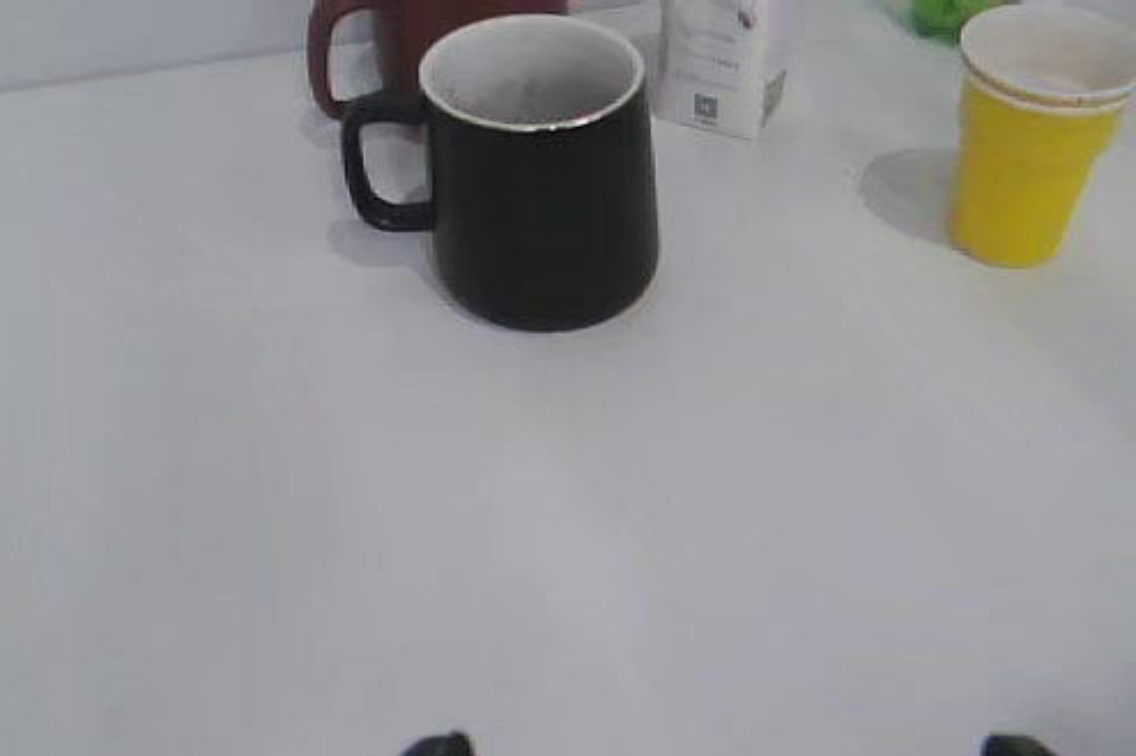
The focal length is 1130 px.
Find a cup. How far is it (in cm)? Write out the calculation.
Location: (539, 207)
Edges: (347, 185), (655, 165)
Apparent size = √((655 − 347)² + (185 − 165)²) = 309 px
Real size ≈ 11.7 cm
Depth = focal length × real size ÷ apparent size = 1130 × 11.7 ÷ 309 = 42.8 cm
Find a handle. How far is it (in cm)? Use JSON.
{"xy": [375, 109], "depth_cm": 41.6}
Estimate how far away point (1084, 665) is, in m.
0.343
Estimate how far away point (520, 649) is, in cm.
34.1
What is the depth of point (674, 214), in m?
0.498
